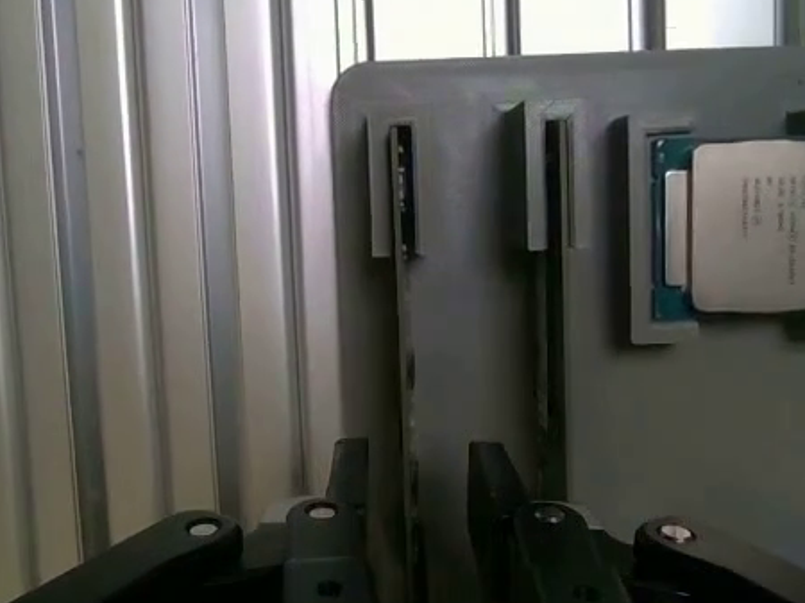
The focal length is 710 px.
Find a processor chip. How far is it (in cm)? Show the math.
Pixel: (764, 199)
Endpoints: (766, 140), (766, 312)
Size in the image = 312 - 140 = 172 px
Real size ≈ 4.3 cm
Depth = focal length × real size / size in the image = 710 × 4.3 / 172 = 17.8 cm
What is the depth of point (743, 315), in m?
0.189
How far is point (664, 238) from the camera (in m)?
0.176
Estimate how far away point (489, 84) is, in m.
0.186
